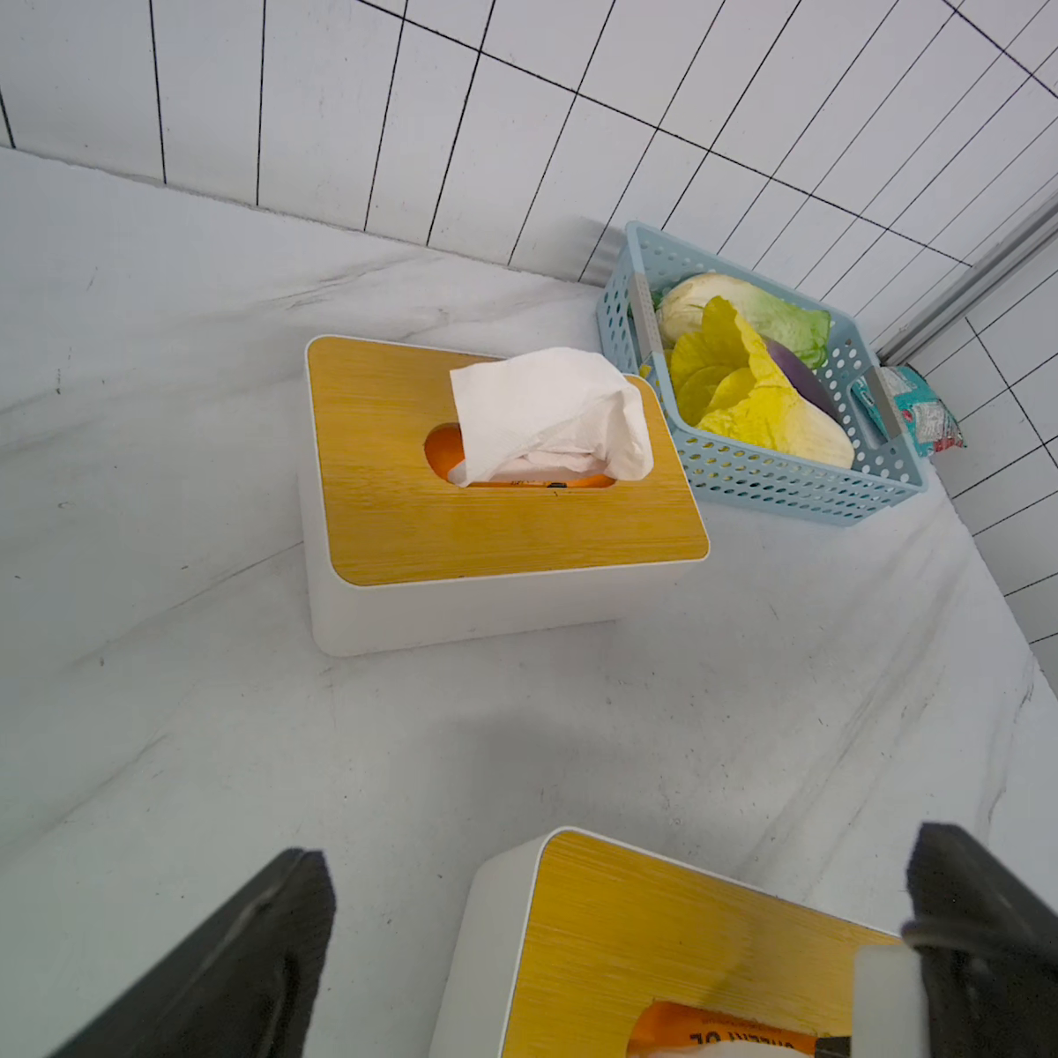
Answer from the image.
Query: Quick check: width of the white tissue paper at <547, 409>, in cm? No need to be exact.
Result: Roughly 7 cm.
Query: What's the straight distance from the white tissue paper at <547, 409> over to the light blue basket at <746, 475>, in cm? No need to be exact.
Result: Roughly 26 cm in a straight line.
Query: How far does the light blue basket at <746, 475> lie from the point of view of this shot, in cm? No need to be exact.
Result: Its depth is about 48 cm.
